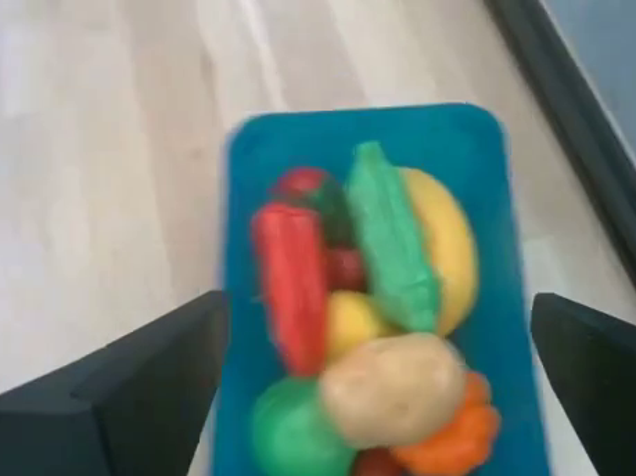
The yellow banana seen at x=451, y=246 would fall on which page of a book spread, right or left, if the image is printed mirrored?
left
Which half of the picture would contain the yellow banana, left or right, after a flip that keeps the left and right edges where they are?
right
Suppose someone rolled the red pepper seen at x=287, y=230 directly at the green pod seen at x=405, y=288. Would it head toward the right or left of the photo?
right
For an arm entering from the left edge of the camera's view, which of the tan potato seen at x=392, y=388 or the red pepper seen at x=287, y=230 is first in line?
the red pepper
